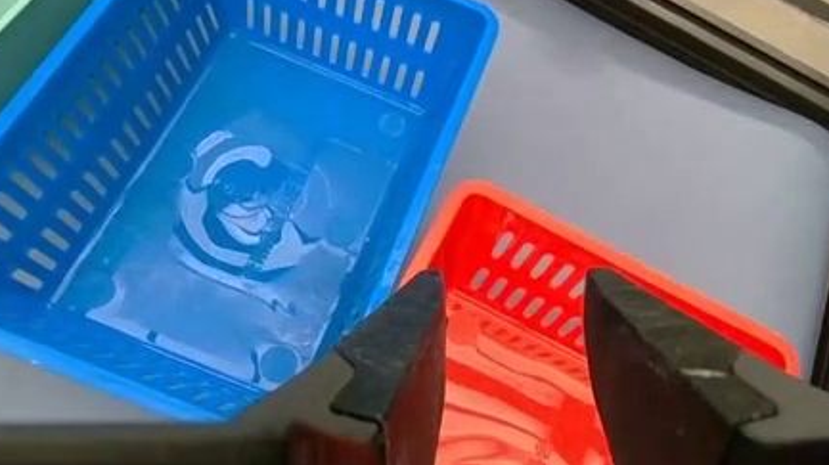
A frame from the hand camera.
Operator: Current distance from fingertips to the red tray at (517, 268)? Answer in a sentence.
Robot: The distance from the fingertips to the red tray at (517, 268) is 91mm.
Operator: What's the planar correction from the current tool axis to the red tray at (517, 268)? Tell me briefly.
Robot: The gripper should go 8mm to the right and 36mm down.
